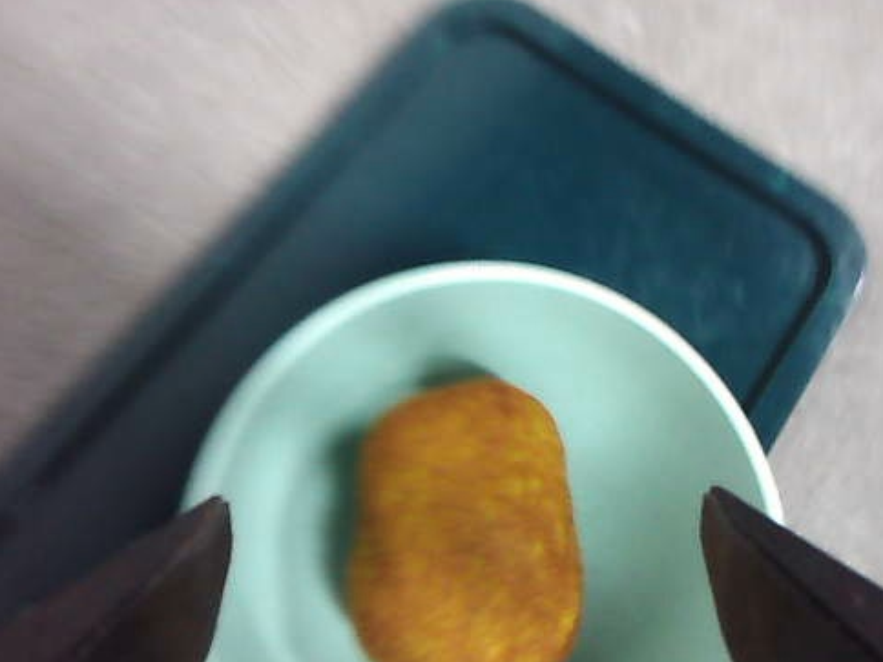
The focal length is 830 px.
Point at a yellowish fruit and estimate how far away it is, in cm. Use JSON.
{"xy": [466, 540], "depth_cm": 18.0}
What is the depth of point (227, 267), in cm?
24.3
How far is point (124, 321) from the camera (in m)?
0.238
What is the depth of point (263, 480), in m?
0.198
